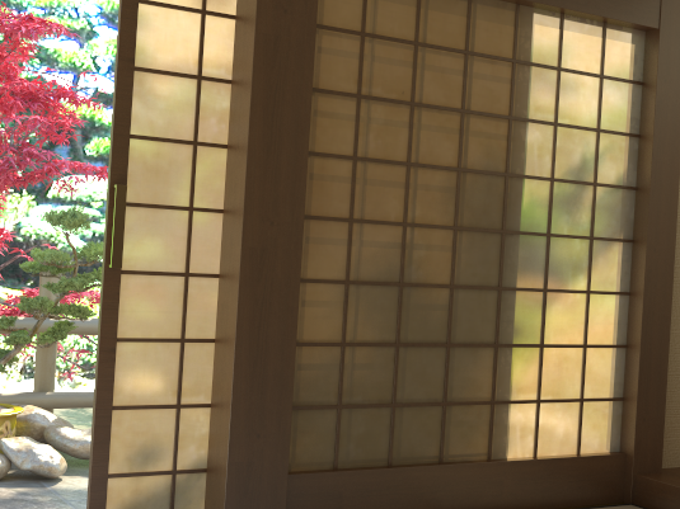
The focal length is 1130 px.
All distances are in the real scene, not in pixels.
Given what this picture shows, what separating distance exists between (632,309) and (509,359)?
2.41ft

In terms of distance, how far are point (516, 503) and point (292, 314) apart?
143 cm

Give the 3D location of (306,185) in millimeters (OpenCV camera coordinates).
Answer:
(-128, -269, 4428)

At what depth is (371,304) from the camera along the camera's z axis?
15.1 feet

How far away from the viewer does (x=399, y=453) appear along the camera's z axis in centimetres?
468

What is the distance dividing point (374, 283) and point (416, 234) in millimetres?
287

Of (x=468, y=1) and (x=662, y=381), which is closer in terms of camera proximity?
(x=468, y=1)

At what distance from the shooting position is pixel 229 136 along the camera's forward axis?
171 inches

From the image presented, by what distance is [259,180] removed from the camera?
4227 millimetres

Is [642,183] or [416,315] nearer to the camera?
[416,315]

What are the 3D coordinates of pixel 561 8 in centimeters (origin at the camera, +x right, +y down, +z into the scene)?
(97, -109, 490)

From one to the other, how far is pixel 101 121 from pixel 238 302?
6560 mm

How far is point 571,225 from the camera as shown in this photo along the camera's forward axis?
508cm

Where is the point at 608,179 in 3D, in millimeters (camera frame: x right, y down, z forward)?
(1248, -349, 5176)

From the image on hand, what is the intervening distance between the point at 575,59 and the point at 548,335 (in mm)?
1263

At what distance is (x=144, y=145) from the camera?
4.22 meters

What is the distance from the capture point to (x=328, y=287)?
14.7 ft

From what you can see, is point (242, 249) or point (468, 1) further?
point (468, 1)

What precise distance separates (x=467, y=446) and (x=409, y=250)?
901 millimetres

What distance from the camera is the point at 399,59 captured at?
15.1ft

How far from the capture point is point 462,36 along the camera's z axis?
187 inches

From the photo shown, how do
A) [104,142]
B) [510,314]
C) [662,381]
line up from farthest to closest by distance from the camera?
[104,142], [662,381], [510,314]

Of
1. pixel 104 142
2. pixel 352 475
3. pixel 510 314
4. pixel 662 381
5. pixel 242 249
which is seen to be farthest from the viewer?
pixel 104 142
